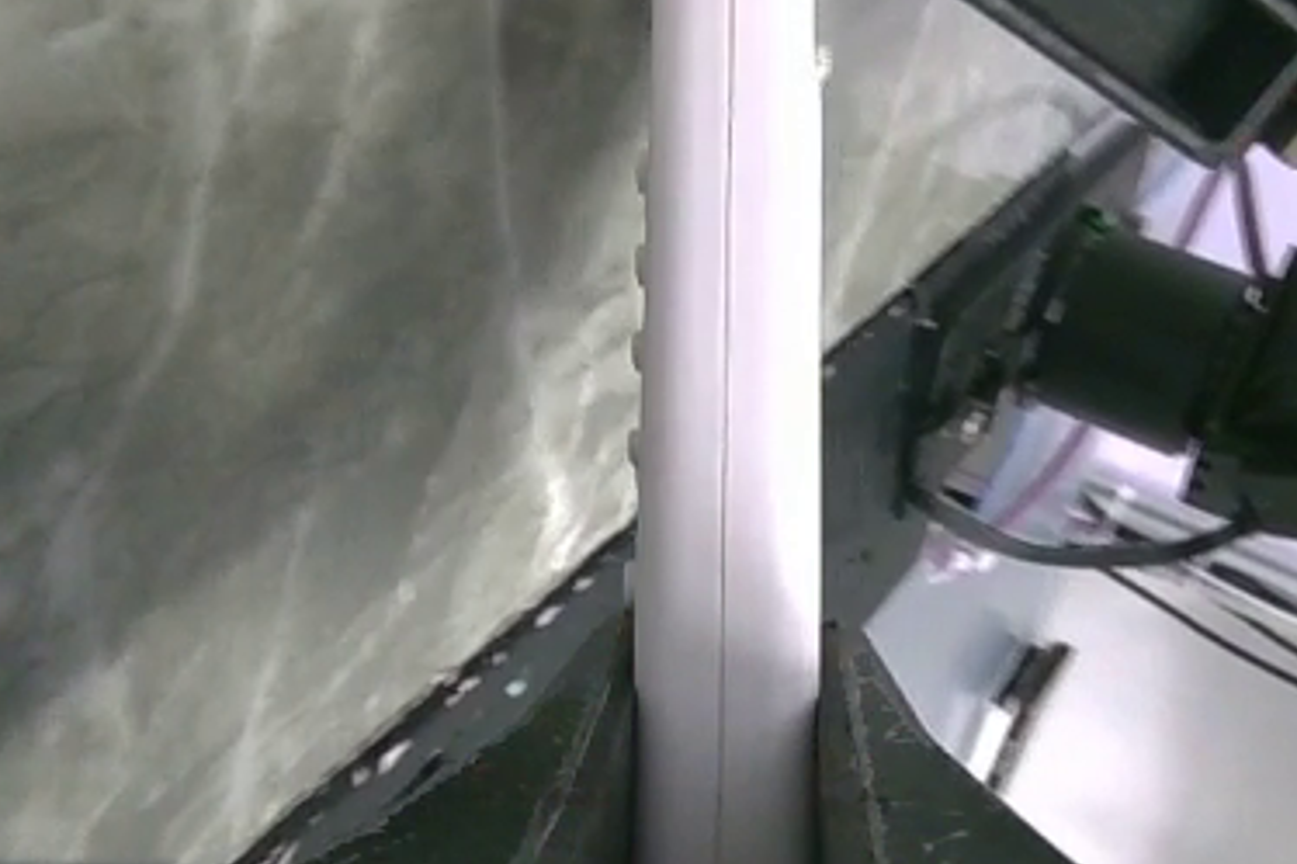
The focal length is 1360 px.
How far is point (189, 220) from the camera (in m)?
0.132
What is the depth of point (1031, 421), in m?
0.519
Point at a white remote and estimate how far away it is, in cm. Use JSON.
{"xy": [740, 674], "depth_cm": 11.5}
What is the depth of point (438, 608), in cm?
20.3
